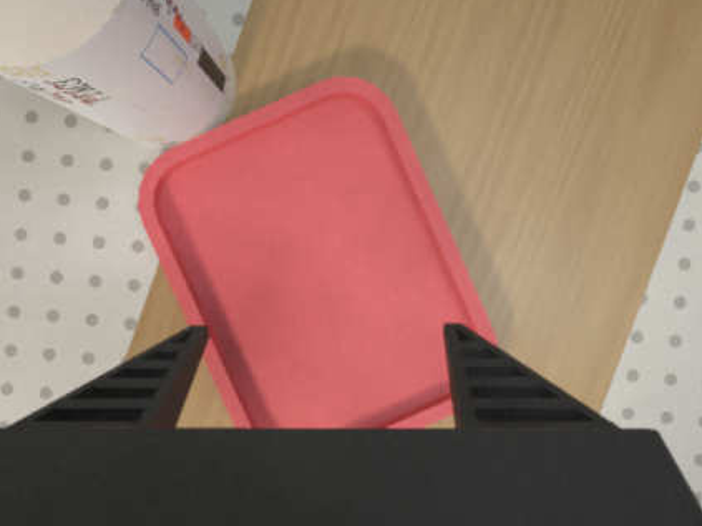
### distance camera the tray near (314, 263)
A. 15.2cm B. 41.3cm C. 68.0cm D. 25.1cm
D

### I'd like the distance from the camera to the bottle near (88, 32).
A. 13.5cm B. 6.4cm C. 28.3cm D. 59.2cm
A

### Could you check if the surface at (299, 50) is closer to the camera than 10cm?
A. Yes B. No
B

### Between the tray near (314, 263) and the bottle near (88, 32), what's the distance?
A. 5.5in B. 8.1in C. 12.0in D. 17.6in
A

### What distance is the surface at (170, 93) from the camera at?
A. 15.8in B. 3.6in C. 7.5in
C

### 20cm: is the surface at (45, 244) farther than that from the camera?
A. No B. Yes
B

